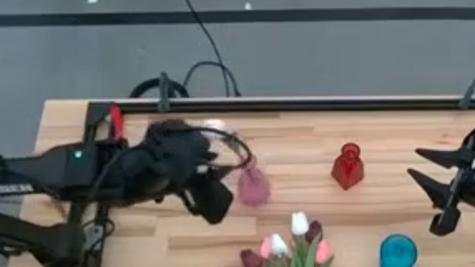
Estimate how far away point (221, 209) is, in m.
0.773
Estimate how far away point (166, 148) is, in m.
0.675
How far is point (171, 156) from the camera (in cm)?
67.6
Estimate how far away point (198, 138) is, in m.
0.746
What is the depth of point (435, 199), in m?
0.880
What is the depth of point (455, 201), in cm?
86.0
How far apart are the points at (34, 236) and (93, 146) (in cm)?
26.9
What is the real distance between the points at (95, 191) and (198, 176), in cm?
16.7
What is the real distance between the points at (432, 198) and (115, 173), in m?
0.500
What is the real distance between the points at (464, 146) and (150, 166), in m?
0.496
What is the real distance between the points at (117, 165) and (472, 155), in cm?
54.8
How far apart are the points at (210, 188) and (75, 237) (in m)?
0.315
